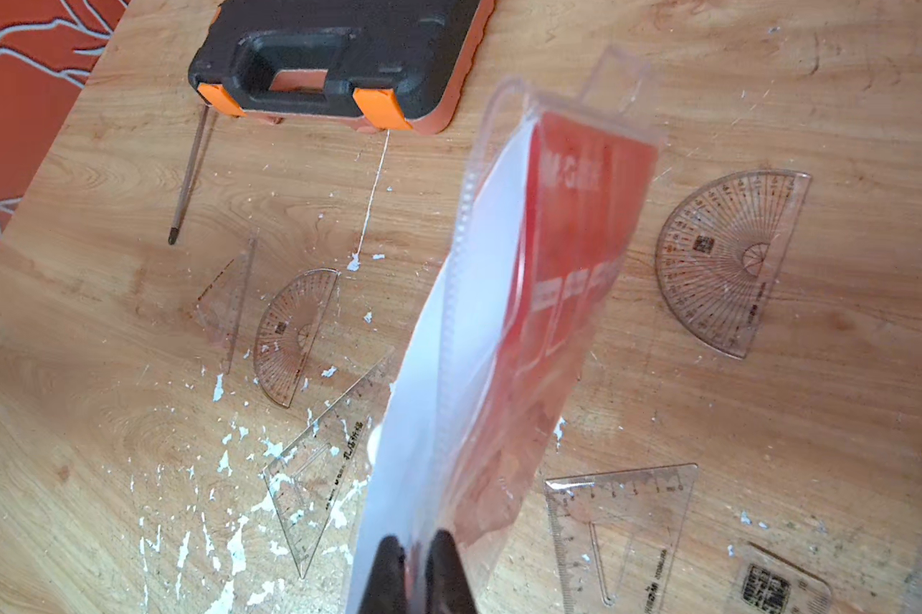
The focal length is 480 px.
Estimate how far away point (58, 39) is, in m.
0.684
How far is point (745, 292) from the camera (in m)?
0.243
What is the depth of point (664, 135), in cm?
29.0
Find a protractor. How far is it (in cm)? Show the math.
Pixel: (726, 234)
Opposite edges: (691, 332), (747, 172)
Apparent size = sqrt((747 - 691)**2 + (332 - 172)**2) = 170 px
True size ~ 9.0 cm
Depth = focal length * true size / apparent size = 480 * 9.0 / 170 = 25.4 cm
